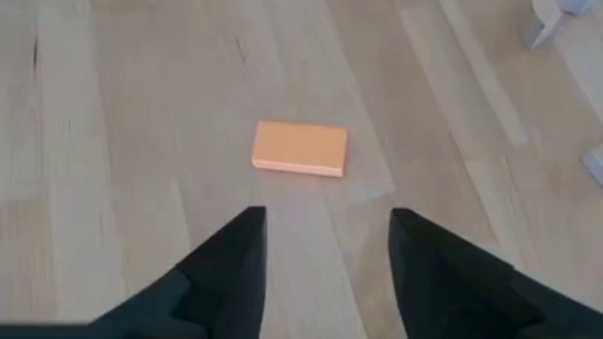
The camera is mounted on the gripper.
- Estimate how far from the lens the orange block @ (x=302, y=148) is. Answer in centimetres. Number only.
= 31.6
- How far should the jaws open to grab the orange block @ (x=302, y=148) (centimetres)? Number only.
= 3.4
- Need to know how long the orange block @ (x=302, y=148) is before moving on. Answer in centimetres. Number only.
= 6.4
